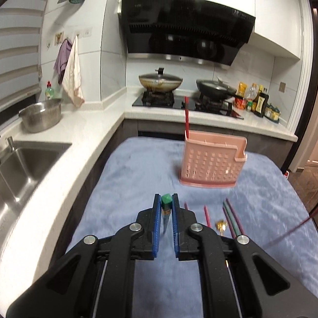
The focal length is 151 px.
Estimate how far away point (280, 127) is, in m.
0.977
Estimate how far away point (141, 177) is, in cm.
44.8
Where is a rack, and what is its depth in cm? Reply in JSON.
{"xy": [212, 161], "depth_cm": 38.6}
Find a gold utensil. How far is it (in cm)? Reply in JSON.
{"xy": [221, 226], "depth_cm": 30.9}
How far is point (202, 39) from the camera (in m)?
0.851
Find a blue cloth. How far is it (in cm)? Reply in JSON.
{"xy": [129, 176], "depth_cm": 44.5}
